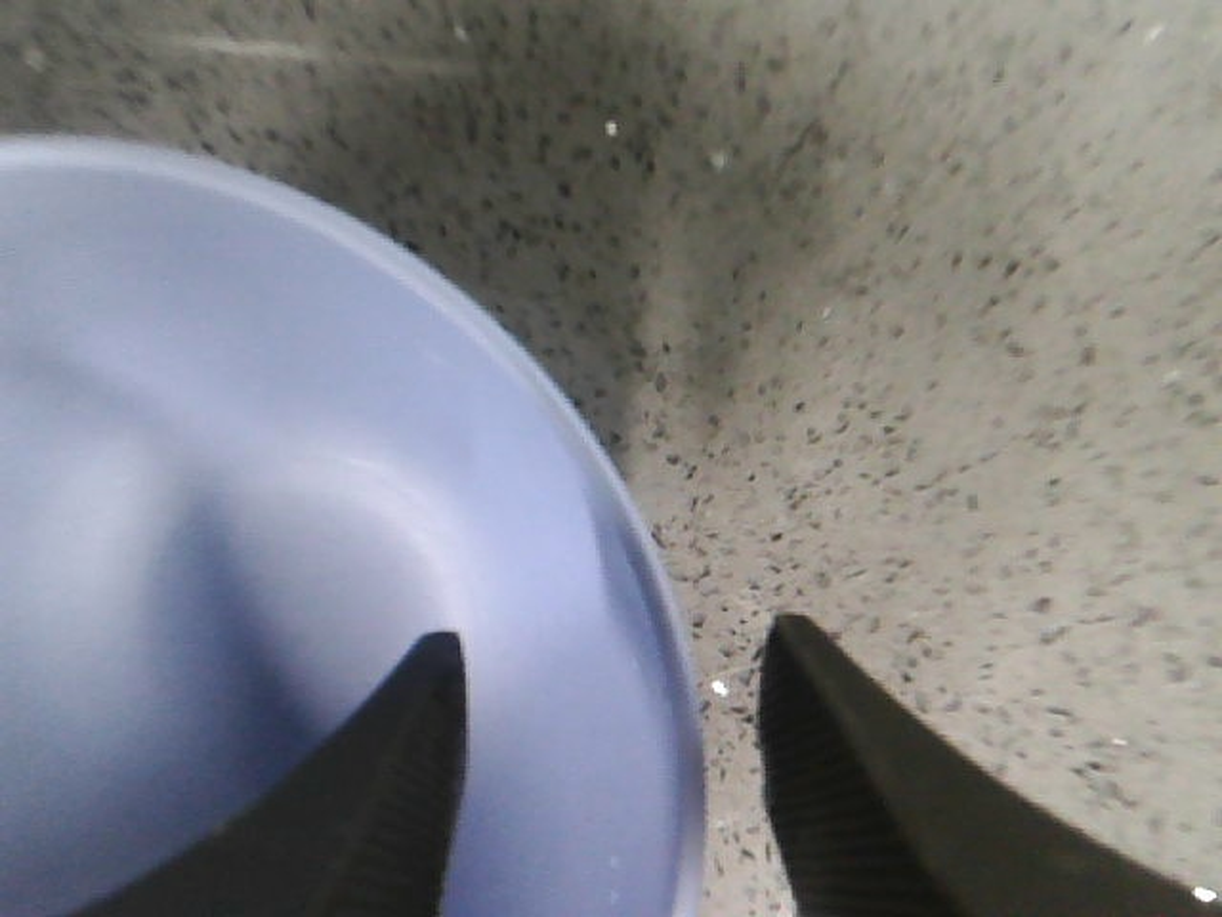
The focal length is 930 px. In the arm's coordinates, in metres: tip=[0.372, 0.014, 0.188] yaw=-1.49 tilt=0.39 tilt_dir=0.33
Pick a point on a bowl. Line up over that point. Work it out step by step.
Bowl: at (287, 575)
Going straight down, the gripper lands at: (625, 688)
Offset right in the image ≈ -0.066 m
Offset up in the image ≈ 0.009 m
Image right, in the arm's axes = (cos(yaw), sin(yaw)) = (cos(-1.49), sin(-1.49)) = (0.081, -0.997)
Image up, in the arm's axes = (-sin(yaw), cos(yaw)) = (0.997, 0.081)
Move = offset right * image right + offset up * image up = -0.066 * (0.081, -0.997) + 0.009 * (0.997, 0.081) = (0.004, 0.067) m
Target = tip + move = (0.372, 0.014) + (0.004, 0.067) = (0.376, 0.081) m
Length of the move = sqrt(0.004^2 + 0.067^2) = 0.067 m
Lined up before the move (within 0.02 m)? 0.067 >= 0.02, so no
